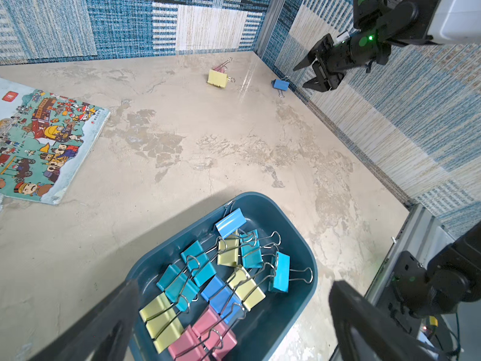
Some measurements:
left or right of the gripper, the blue clip at (227, 226)? Answer: left
How far ahead along the tool axis is the blue clip at (227, 226) from the TCP, in cm? Round it. Digits only. Answer: 18
Is the dark teal storage box at (261, 331) sitting left or right of the fingertips? Answer: right
From the wrist camera, does the pink clip at (209, 320) show up left or right of the gripper? Answer: left
How much more must the gripper move forward for its fingers to be level with the dark teal storage box at (261, 331), in cm? Round it. Digits only. Answer: 9
How far into the scene is the pink clip at (209, 320), counting from the camera, in cm? Round it. Digits only. Answer: 25
Homework: in the wrist camera image, how far above or below the gripper axis is the pink clip at (209, 320), in cm? Round it. Digits only. Count up as positive. Answer: -18
